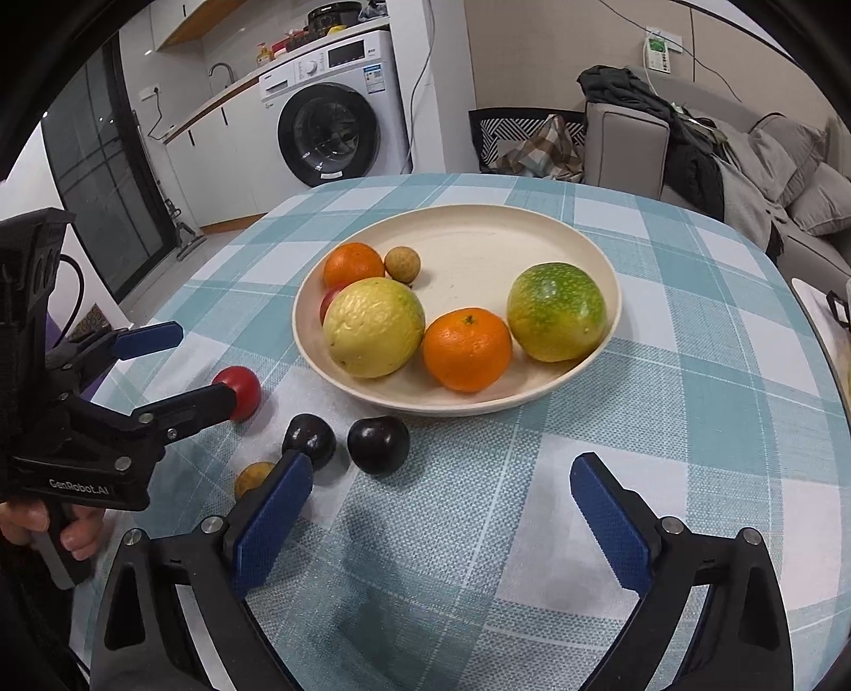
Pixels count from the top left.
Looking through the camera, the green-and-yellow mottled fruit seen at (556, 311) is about 12.8 cm away.
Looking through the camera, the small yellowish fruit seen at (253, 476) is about 11.6 cm away.
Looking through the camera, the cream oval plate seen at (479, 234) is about 24.5 cm away.
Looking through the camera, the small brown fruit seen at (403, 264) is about 20.3 cm away.
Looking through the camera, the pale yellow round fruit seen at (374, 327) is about 13.5 cm away.
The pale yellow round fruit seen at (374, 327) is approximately 4.7 cm in width.
